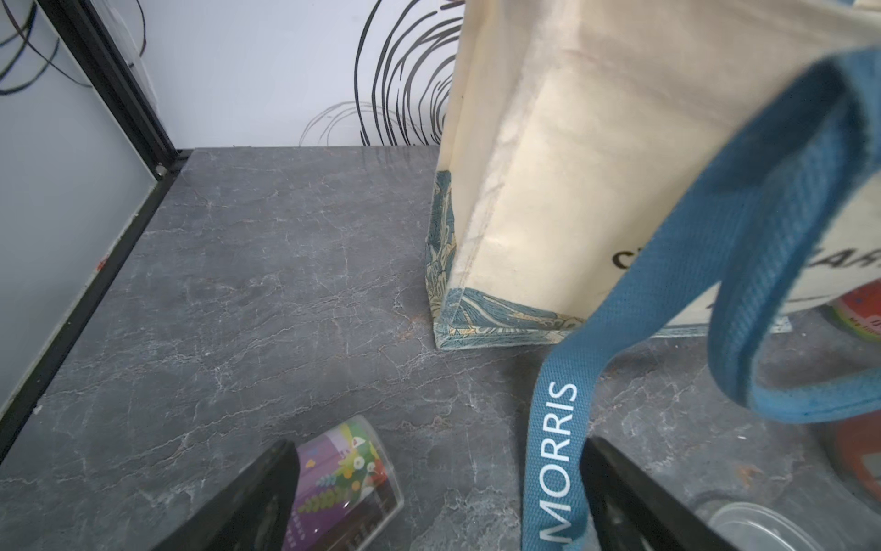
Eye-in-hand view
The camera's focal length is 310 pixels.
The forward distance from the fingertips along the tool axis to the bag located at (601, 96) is 2 in.
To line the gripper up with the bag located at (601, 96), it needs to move 2 in to the right.
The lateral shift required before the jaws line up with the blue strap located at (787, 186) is 4 in to the right.
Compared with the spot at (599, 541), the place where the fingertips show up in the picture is higher.
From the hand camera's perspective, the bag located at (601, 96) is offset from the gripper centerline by 4 in up.
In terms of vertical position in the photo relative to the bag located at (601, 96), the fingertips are further down.
